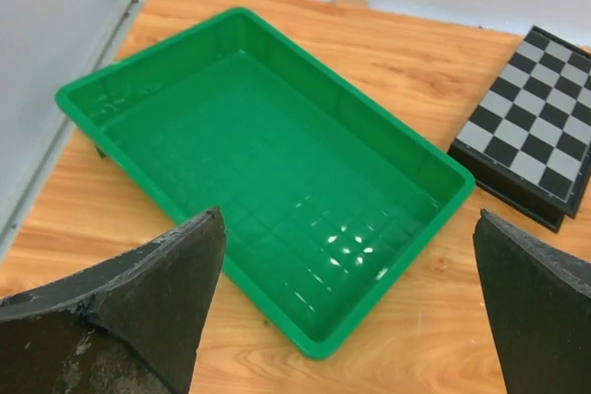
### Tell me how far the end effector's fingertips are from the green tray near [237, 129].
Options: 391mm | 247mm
391mm

